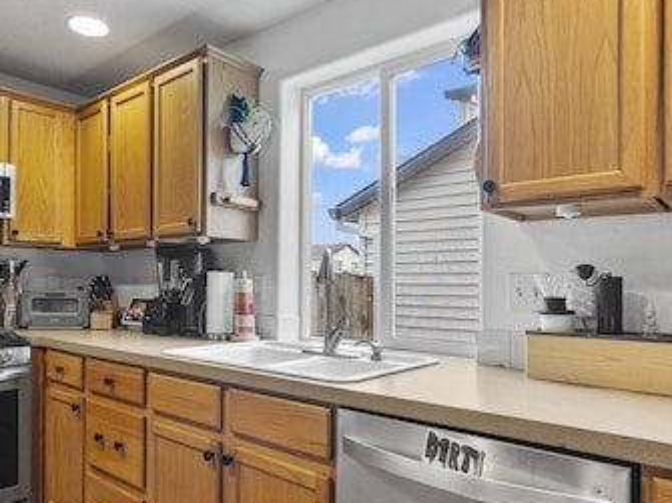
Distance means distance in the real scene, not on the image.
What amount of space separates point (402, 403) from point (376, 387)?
14 cm

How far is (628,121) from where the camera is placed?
1.41 meters

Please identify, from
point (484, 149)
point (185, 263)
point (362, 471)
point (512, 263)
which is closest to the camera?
point (362, 471)

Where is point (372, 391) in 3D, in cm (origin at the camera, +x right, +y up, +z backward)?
(8, -35, -138)

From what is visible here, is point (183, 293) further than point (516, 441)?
Yes

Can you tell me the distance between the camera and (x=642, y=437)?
1.01 m

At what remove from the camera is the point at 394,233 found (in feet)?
7.60

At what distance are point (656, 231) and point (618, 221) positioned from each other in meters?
0.10

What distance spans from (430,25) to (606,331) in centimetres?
125

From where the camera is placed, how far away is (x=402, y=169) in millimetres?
2332

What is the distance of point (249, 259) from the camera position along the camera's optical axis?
2700mm

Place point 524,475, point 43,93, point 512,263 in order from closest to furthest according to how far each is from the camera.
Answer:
point 524,475 → point 512,263 → point 43,93

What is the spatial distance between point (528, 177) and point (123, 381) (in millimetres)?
1560

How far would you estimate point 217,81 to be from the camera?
2.49 m

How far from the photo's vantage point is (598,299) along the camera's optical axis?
162 centimetres

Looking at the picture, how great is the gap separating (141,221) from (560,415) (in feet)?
7.01

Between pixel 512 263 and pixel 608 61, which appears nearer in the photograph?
pixel 608 61

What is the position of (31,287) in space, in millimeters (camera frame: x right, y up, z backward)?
(-1778, -215, -3121)

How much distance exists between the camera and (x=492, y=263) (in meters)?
1.98

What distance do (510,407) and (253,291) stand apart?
158cm

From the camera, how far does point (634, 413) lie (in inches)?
47.0

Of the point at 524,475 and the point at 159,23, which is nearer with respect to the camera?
the point at 524,475

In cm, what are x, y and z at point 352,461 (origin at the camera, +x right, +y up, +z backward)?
(4, -53, -137)
